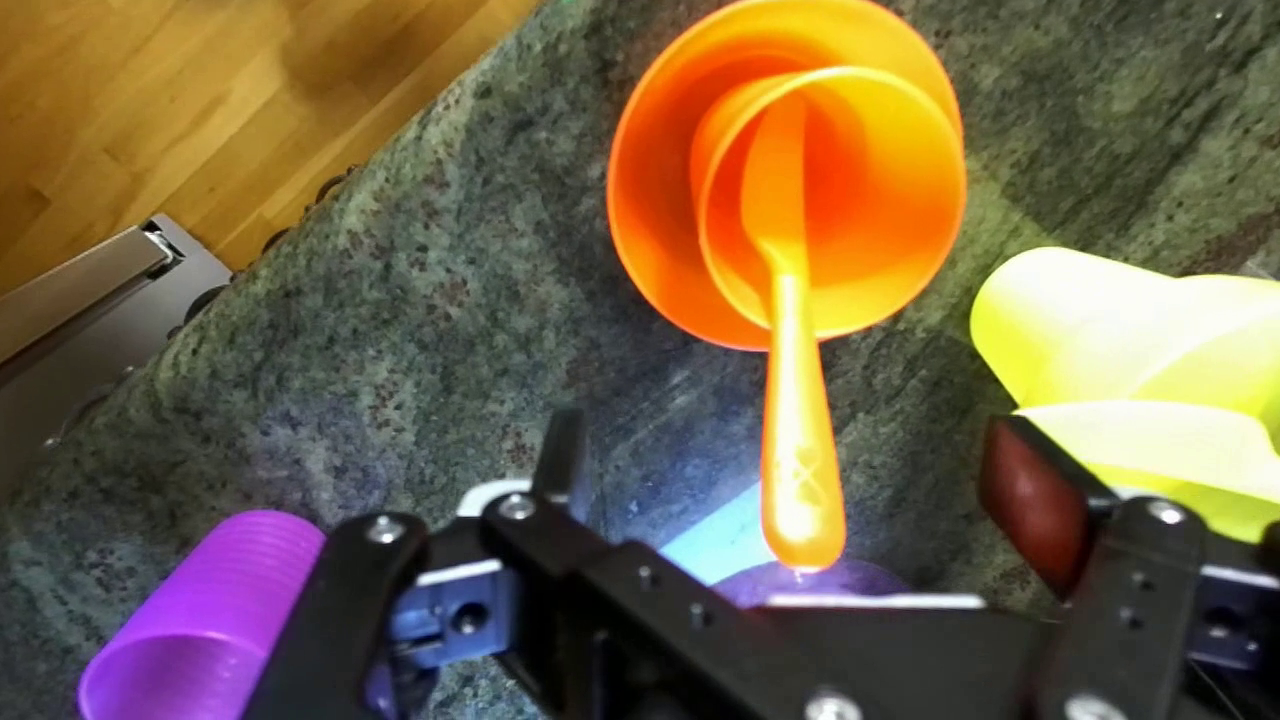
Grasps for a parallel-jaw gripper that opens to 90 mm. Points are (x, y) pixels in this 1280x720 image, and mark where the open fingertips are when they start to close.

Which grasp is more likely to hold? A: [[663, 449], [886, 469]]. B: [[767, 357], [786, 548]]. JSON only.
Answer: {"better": "B", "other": "off_balance"}

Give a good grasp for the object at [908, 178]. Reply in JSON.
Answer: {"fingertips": [[668, 214], [937, 87]]}

